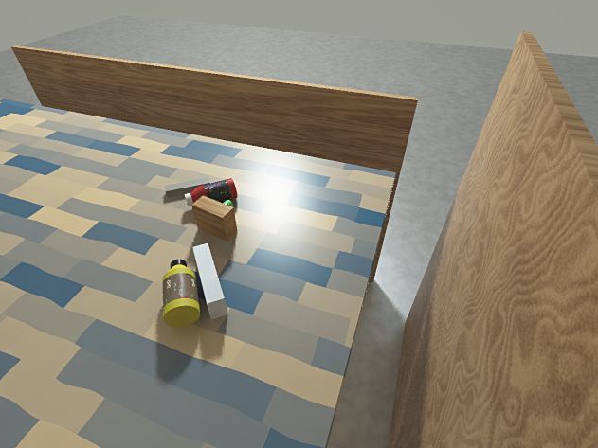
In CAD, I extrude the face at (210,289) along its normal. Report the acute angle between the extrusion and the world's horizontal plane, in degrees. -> Around 90°
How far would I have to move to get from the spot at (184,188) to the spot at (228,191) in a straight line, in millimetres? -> Around 128 mm
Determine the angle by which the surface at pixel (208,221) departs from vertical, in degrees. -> Around 0°
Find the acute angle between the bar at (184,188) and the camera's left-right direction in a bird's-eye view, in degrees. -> Around 20°
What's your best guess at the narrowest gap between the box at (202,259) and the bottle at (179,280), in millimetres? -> Around 7 mm
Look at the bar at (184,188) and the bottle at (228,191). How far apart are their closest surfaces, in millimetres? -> Around 32 mm
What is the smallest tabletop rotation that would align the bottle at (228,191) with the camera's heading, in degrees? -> Around 65°
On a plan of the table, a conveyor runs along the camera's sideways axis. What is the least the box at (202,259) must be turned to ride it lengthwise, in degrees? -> Around 67°
